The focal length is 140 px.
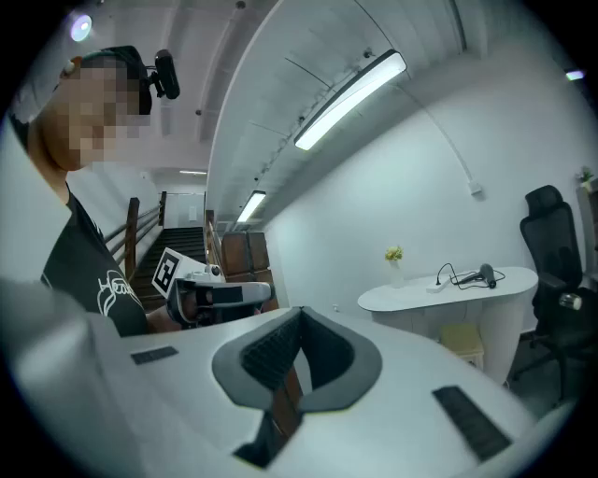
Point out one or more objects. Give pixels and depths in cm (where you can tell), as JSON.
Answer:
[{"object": "desk", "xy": [411, 300], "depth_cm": 70.5}, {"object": "hair dryer", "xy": [486, 274]}]

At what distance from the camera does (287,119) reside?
1313 mm

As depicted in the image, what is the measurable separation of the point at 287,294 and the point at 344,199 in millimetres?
2214

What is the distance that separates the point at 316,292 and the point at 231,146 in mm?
2276

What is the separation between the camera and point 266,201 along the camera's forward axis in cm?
314.5

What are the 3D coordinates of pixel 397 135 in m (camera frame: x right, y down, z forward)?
(0.971, -1.030, 1.057)

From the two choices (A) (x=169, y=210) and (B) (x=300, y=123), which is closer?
(B) (x=300, y=123)

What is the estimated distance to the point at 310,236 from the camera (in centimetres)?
219.4

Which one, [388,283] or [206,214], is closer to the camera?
[388,283]

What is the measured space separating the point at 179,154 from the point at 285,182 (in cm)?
272.9

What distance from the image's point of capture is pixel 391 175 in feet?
3.871

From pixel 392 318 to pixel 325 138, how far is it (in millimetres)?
2150

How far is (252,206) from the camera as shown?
247.8 cm

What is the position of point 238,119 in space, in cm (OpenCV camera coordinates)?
(-55.5, -107.0, 98.7)

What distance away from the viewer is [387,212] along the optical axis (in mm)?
1261

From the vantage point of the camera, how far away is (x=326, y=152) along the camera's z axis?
1.817 meters

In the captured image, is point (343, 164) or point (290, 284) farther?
point (290, 284)

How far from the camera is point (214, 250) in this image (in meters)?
2.166
